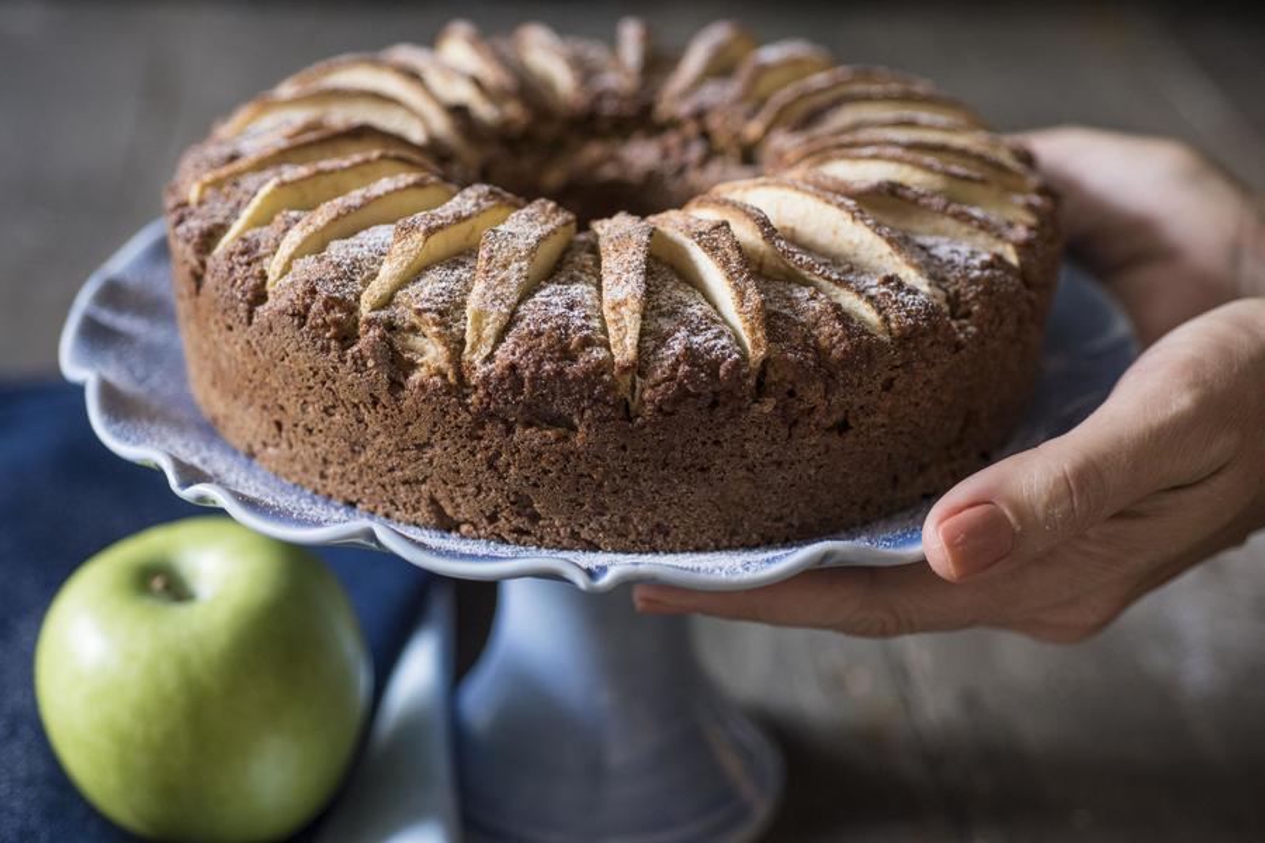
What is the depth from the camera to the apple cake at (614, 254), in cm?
57.0
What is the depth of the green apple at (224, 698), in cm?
60.6
